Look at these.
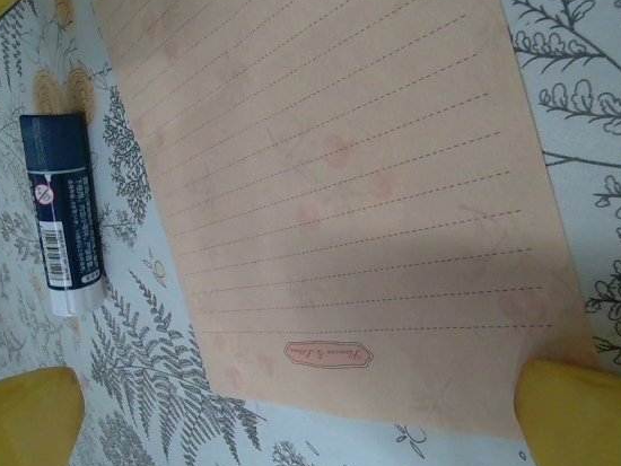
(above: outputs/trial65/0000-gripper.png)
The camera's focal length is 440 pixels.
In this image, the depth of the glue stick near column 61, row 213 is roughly 197 mm.
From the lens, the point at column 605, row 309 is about 83 mm away.
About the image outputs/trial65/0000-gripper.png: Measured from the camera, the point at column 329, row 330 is 130 mm away.
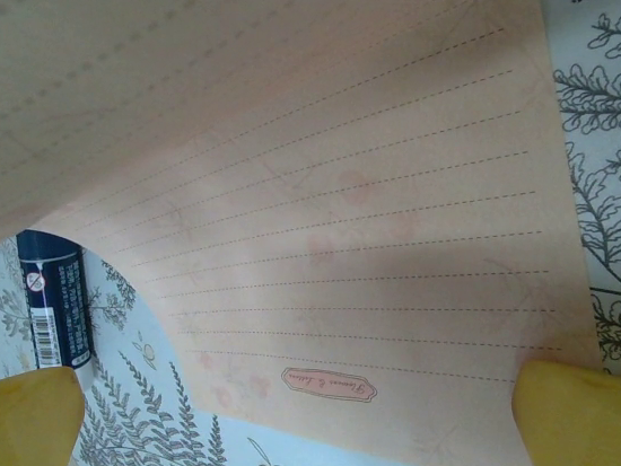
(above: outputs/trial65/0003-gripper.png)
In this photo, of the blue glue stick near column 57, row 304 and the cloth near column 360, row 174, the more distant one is the blue glue stick.
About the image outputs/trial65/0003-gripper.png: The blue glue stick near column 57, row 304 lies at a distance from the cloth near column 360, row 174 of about 171 mm.
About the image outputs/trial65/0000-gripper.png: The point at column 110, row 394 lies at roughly 258 mm from the camera.
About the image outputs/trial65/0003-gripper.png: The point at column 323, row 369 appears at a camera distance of 130 mm.
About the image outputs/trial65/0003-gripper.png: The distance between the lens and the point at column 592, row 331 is 86 mm.
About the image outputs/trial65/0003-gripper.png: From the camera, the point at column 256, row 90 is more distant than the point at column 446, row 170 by 20 mm.
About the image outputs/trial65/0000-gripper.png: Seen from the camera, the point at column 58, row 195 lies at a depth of 194 mm.
